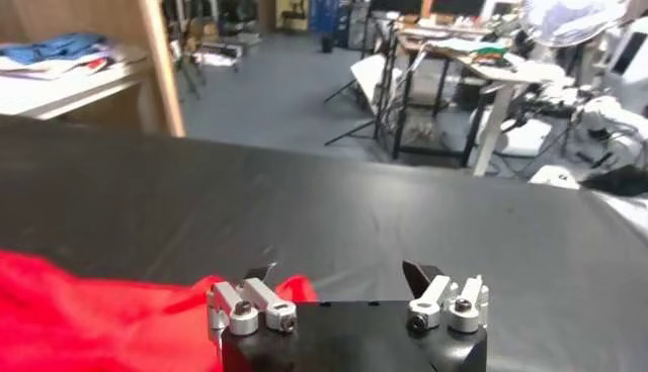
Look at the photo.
> What is the distance between the camera and the spot at [284, 111]?
The camera is 3.07 metres from the spot at [284, 111].
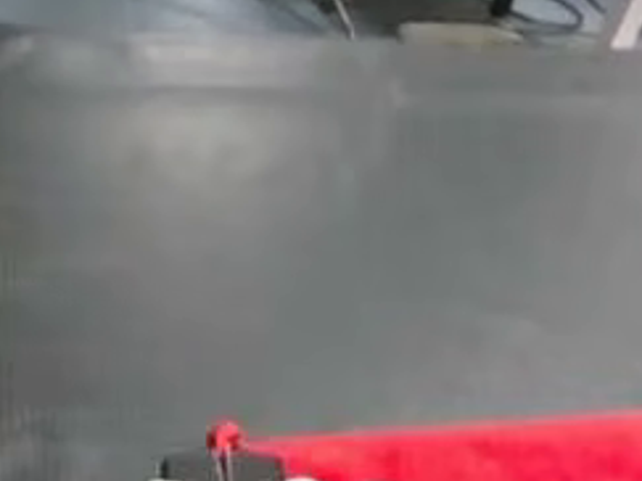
> What is the distance between the camera and the spot at [350, 268]?
The camera is 0.30 metres from the spot at [350, 268].
